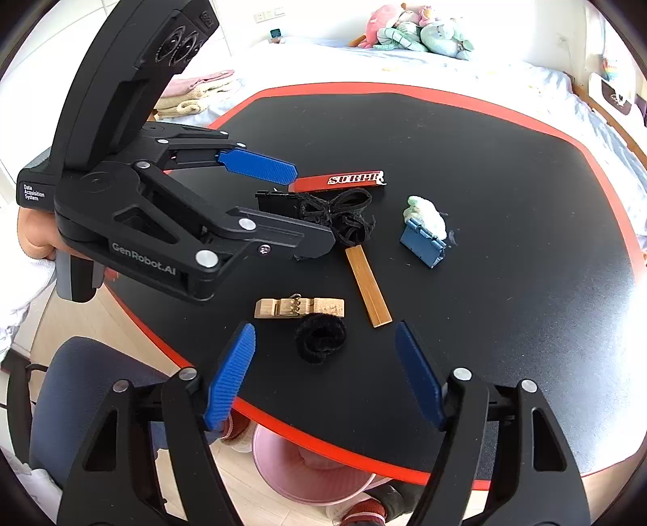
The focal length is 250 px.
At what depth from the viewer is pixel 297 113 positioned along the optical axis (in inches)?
13.19

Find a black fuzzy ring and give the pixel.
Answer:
(321, 338)

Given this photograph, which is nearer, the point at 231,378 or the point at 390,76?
the point at 231,378

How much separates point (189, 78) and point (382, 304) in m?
0.984

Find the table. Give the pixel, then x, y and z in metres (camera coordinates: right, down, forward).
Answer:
(485, 161), at (0.176, -0.108, 0.211)

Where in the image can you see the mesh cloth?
(344,218)

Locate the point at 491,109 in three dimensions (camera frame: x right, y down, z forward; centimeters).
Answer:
(27.9, -25.2, 28.4)

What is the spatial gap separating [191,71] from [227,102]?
3.850 ft

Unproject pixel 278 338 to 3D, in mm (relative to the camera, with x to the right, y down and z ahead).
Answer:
(-28, 48, 150)

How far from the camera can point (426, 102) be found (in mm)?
305

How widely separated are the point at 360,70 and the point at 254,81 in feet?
1.255

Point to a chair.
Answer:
(80,383)

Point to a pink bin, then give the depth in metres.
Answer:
(311, 465), 0.408 metres

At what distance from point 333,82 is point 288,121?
7.67 inches

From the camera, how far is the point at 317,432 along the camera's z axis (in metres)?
0.114

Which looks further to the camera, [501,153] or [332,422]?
[501,153]

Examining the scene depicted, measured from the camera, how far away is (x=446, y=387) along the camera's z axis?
0.069m

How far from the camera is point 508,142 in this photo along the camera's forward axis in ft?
0.749

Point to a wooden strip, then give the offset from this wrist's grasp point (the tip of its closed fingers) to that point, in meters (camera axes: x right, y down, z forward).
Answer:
(367, 287), offset (0.027, -0.021, 0.026)

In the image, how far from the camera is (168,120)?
2.264ft

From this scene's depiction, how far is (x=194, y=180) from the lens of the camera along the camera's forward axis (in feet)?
0.922

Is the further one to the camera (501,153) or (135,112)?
(501,153)

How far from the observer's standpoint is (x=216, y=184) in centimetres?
26.3
